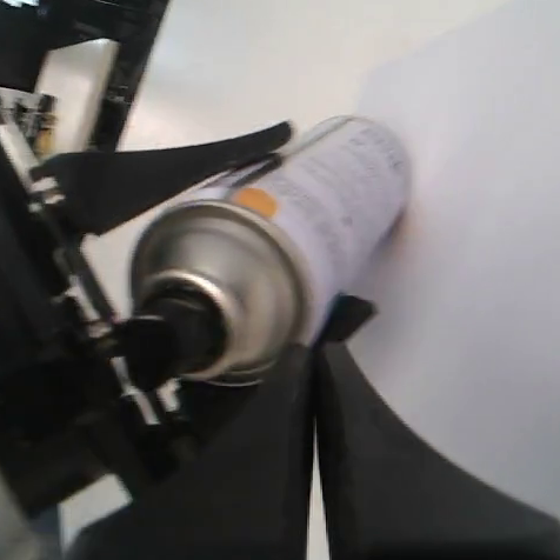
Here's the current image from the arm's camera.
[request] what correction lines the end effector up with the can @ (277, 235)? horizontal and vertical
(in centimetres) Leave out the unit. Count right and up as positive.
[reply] [-0.8, 2.7]
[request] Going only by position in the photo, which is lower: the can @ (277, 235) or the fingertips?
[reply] The fingertips
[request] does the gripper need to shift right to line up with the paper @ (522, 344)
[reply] Yep
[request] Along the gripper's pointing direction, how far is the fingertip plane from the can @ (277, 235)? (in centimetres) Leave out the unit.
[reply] 4.0
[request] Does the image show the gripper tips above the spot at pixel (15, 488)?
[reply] Yep
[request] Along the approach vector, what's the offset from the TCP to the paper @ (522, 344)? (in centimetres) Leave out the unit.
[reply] 6.6
